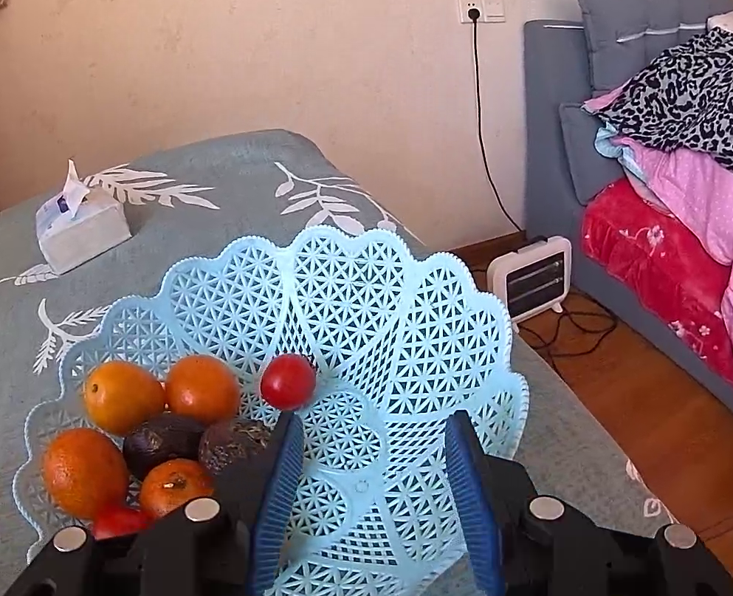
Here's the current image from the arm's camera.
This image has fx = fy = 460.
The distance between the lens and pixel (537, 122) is 139 centimetres.
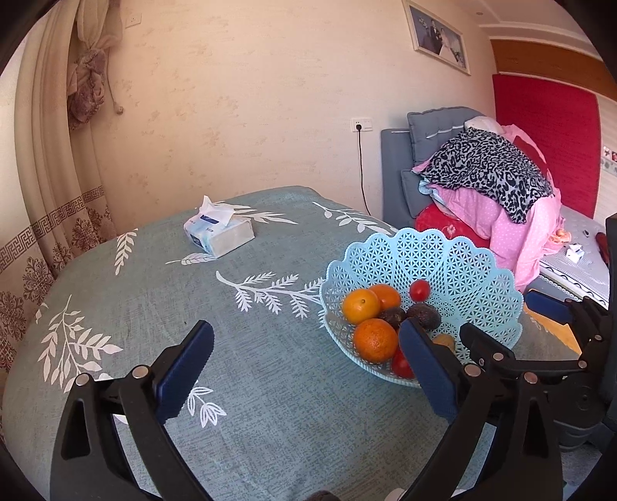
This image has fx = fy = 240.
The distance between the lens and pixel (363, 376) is 20 centimetres.
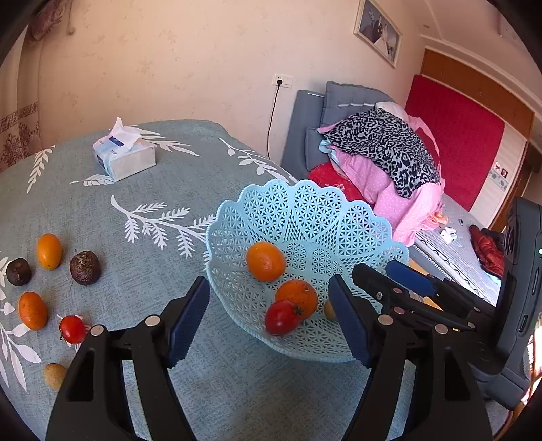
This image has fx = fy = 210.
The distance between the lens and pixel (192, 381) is 12 centimetres.
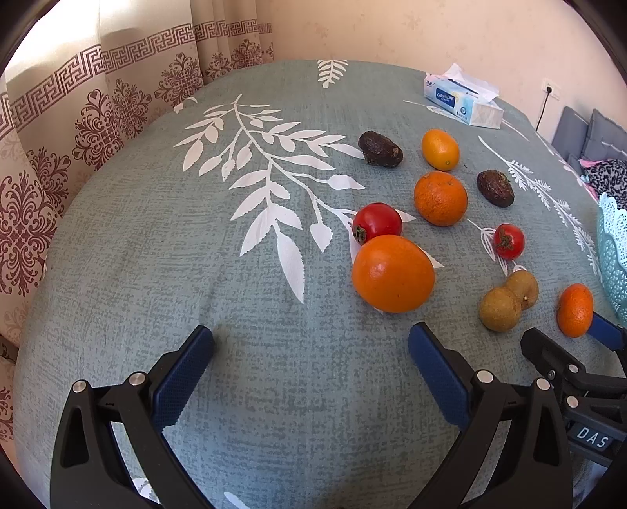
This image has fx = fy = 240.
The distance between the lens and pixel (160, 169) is 19 centimetres.
